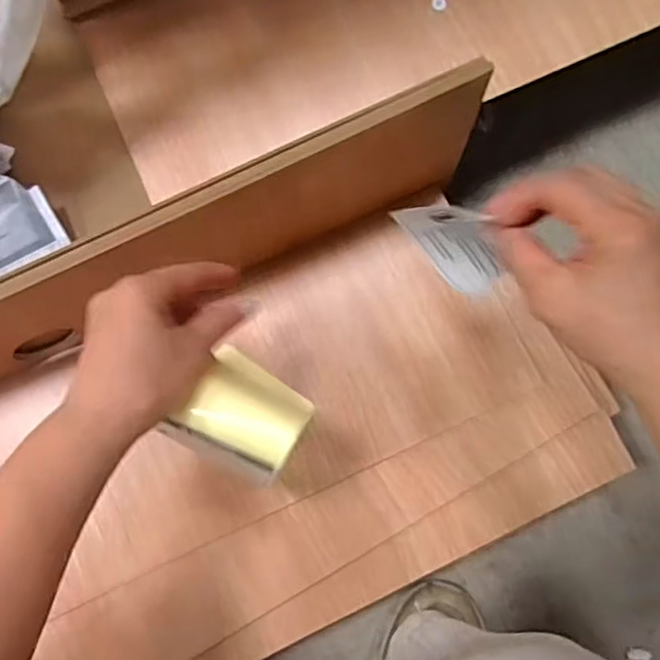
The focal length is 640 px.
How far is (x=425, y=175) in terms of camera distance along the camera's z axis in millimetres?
513

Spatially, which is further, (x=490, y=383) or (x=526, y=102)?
(x=526, y=102)

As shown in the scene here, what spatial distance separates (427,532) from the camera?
51.9cm

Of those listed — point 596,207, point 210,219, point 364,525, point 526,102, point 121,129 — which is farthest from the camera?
point 526,102

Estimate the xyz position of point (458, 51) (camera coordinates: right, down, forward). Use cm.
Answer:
(9.3, -20.6, 47.9)

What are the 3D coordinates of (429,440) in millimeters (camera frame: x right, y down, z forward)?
(78, 88, 524)

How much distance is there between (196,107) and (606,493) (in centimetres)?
46.7

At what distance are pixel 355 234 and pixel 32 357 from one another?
284mm

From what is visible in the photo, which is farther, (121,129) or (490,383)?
(490,383)

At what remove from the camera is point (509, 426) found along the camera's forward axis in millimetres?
526

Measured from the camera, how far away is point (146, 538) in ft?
1.633

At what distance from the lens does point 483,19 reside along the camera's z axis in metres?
0.484

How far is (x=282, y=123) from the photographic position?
1.524 ft

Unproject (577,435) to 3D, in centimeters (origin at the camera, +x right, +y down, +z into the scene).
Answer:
(19.8, 8.4, 53.7)

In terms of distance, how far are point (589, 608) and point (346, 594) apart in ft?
0.742

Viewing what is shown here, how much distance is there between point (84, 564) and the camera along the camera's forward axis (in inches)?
19.16

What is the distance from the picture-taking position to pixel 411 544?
0.518m

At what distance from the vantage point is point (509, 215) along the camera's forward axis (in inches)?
13.59

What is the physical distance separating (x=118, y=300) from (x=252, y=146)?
0.185 m

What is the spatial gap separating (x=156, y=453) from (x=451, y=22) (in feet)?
1.313

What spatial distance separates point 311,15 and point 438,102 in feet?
0.444

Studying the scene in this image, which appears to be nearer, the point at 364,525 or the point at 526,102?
the point at 364,525

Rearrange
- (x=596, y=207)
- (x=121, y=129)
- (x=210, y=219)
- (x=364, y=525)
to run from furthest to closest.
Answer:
1. (x=364, y=525)
2. (x=121, y=129)
3. (x=210, y=219)
4. (x=596, y=207)
